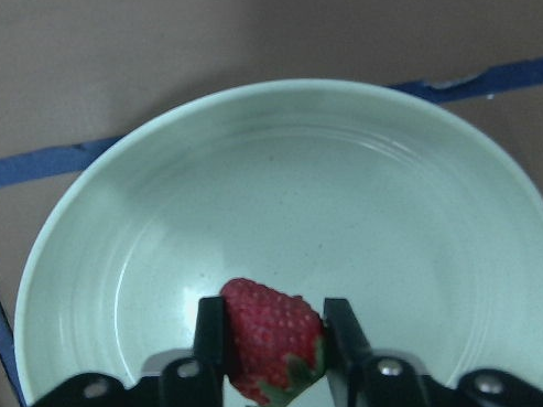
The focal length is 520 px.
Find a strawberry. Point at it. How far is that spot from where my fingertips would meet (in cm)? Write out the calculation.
Where the fingertips would meet: pixel (275, 328), depth ≈ 15.9 cm
Strawberry: pixel (275, 327), depth ≈ 14.1 cm
Forward = object depth − fingertip depth = 14.1 − 15.9 = -1.8 cm
Right of the fingertips ≈ -0.1 cm
Down from the fingertips ≈ -0.5 cm
Straight-line distance = √(forward² + right² + down²) = √((-1.8)² + (-0.1)² + (-0.5)²) = 1.9 cm
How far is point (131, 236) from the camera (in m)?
0.181
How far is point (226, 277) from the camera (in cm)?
19.2
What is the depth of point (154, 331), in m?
0.197
